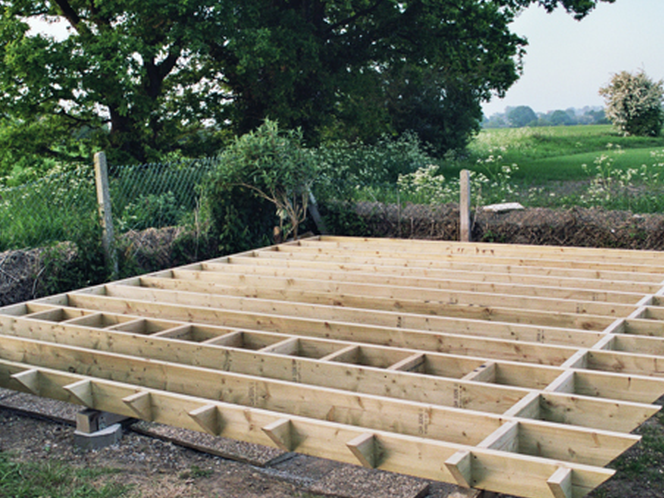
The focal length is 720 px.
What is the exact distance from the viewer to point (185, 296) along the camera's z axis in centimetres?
542

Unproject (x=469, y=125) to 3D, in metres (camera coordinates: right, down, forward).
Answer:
(3.84, -3.45, 20.53)

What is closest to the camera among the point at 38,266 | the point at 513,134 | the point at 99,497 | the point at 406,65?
the point at 99,497

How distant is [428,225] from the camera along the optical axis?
29.6 feet

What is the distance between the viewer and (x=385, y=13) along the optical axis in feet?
47.6

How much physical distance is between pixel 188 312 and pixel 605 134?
29489 mm

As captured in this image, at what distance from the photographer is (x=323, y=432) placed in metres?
2.90

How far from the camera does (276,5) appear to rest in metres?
14.3

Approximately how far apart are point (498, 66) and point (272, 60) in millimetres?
7395

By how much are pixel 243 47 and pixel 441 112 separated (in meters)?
8.88

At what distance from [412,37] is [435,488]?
509 inches

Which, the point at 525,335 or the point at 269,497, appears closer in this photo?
the point at 269,497

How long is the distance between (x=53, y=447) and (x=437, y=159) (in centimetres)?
1645

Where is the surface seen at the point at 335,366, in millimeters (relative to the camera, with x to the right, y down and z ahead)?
(16, 584, 3562)

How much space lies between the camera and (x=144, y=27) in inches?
516

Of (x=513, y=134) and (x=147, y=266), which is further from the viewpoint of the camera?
(x=513, y=134)

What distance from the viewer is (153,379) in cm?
366

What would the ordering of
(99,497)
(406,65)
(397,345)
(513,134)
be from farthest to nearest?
1. (513,134)
2. (406,65)
3. (397,345)
4. (99,497)

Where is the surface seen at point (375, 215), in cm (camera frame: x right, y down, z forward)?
(54, -43, 922)

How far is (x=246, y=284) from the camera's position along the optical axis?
5.94 metres

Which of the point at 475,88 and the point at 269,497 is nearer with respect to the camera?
the point at 269,497

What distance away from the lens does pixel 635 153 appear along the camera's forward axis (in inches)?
893

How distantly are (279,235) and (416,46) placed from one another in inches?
323
